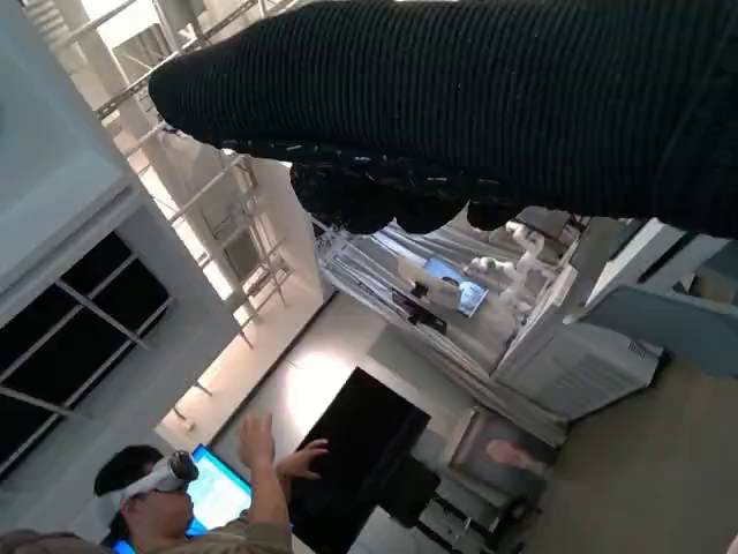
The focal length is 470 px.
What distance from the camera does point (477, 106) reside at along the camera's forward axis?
0.063 m

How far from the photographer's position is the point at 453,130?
0.066 meters

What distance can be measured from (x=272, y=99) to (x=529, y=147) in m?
0.042

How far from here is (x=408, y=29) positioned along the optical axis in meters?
0.066

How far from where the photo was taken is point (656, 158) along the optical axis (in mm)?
57

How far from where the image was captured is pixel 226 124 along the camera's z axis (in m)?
0.084

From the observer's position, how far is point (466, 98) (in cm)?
6.4

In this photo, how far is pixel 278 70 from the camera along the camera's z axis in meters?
0.075

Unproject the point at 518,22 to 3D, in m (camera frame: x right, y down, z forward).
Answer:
(0.020, -0.033, 0.061)

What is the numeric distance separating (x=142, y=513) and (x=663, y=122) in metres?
1.199

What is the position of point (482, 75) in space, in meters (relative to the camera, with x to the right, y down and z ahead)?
(0.015, -0.027, 0.062)

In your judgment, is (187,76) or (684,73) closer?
(684,73)

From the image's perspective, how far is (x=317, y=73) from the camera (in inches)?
2.81

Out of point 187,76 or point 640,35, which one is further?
point 187,76

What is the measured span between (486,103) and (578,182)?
0.017 metres

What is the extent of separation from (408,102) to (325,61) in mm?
15
